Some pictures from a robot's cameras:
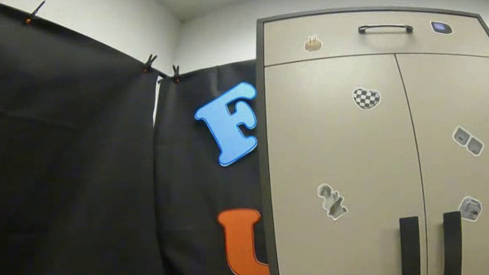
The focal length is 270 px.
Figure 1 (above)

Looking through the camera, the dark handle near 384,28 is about 0.443 metres away.
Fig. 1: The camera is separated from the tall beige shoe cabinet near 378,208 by 0.383 metres.
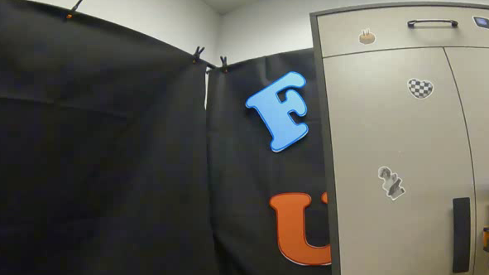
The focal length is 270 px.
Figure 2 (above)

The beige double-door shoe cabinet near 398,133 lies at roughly 0.422 metres from the camera.
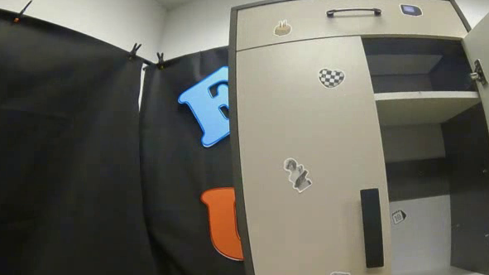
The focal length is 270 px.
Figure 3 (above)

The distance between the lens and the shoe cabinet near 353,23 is 0.367 metres.
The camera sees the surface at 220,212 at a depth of 0.964 metres.
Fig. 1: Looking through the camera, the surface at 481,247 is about 0.288 metres away.
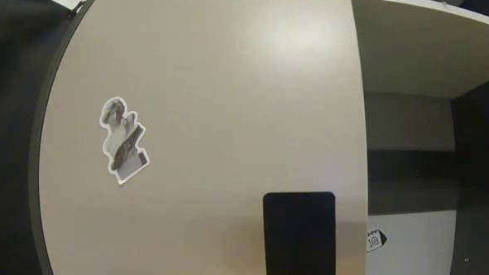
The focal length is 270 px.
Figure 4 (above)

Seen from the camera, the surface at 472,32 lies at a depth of 0.142 metres.
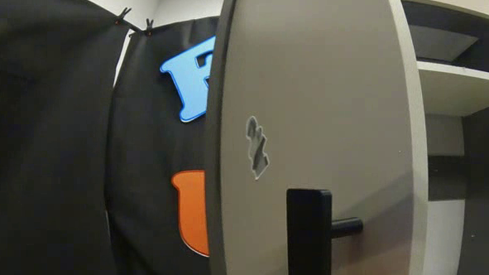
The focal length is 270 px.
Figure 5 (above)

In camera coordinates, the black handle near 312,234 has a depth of 0.107 metres.
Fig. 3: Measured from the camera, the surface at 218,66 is 1.123 metres away.
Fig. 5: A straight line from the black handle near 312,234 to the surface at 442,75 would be 0.294 metres long.
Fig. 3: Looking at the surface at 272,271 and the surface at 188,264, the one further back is the surface at 188,264.
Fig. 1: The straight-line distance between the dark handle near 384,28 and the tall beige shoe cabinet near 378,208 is 0.404 metres.
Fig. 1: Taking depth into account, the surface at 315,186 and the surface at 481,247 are 0.346 metres apart.
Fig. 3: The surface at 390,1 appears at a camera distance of 0.366 metres.
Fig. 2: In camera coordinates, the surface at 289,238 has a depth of 0.965 metres.
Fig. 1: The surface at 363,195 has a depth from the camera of 0.399 metres.
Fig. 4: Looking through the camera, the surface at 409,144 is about 0.337 metres away.
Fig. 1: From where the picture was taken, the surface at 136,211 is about 0.989 metres away.
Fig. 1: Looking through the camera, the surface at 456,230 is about 0.314 metres away.
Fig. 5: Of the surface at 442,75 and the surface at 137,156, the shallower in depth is the surface at 442,75.
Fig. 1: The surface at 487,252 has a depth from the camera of 0.279 metres.
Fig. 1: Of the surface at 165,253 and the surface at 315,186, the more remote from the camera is the surface at 165,253.
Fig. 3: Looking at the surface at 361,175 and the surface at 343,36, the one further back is the surface at 343,36.
